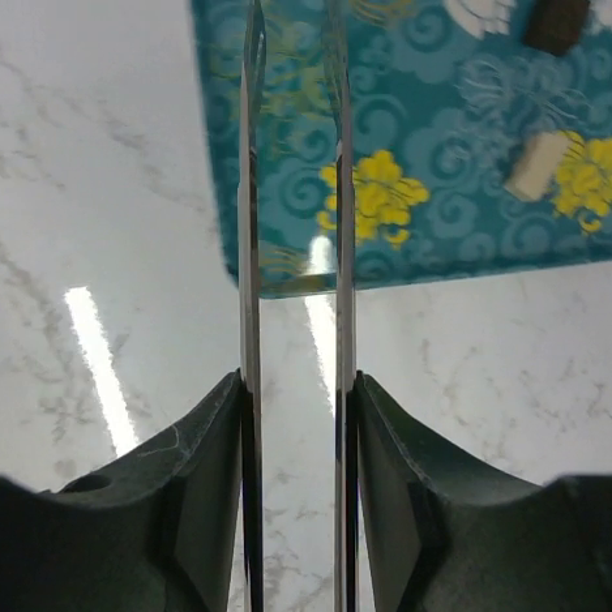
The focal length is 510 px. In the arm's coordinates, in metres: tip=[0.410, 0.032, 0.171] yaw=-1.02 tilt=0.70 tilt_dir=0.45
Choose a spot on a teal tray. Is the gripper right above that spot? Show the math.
Teal tray: at (450, 91)
Where the gripper would land: (277, 304)
Offset right in the picture ~ 0.098 m
Offset up in the picture ~ 0.119 m
Picture right, in the arm's axes = (cos(yaw), sin(yaw)) = (cos(-1.02), sin(-1.02)) = (0.523, -0.852)
Picture up, in the arm's axes = (-sin(yaw), cos(yaw)) = (0.852, 0.523)
Move = offset right * picture right + offset up * picture up = 0.098 * (0.523, -0.852) + 0.119 * (0.852, 0.523) = (0.153, -0.021) m
New position = tip + move = (0.410, 0.032) + (0.153, -0.021) = (0.563, 0.011) m
Length of the move = sqrt(0.153**2 + (-0.021)**2) = 0.154 m
Lined up (within 0.02 m)? 0.154 >= 0.02, so no
